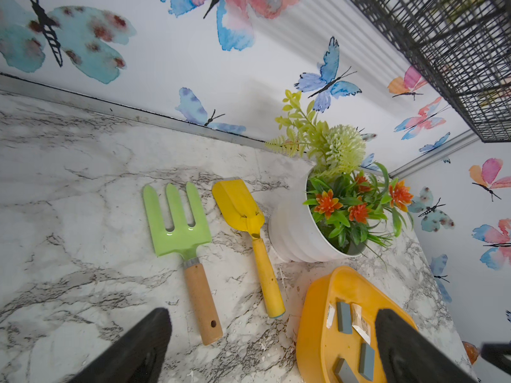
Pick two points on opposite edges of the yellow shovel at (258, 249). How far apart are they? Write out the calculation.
Real span ~ 18.5 cm
Opposite edges: (227, 180), (282, 301)
Apparent span = sqrt((282 - 227)**2 + (301 - 180)**2) = 133 px
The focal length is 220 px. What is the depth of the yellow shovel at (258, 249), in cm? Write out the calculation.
Distance = focal length * real span / apparent span = 220 * 18.5 / 133 = 30.6 cm
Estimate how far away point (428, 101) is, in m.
0.496
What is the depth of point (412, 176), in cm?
79.3
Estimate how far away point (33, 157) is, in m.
0.225
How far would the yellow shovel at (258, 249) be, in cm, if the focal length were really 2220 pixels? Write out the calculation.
Distance = focal length * real span / apparent span = 2220 * 18.5 / 133 = 308.8 cm
